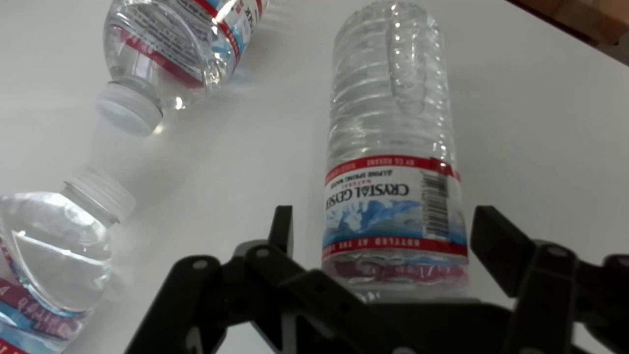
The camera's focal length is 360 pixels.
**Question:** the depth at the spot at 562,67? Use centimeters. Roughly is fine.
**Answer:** 28 cm

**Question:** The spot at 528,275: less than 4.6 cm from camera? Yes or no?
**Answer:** No

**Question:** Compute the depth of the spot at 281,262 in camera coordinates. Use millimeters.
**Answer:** 111 mm

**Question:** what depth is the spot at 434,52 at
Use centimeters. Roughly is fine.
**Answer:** 19 cm

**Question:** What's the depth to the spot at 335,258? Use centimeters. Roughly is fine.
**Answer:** 15 cm

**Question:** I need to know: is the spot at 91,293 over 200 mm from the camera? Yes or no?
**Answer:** No

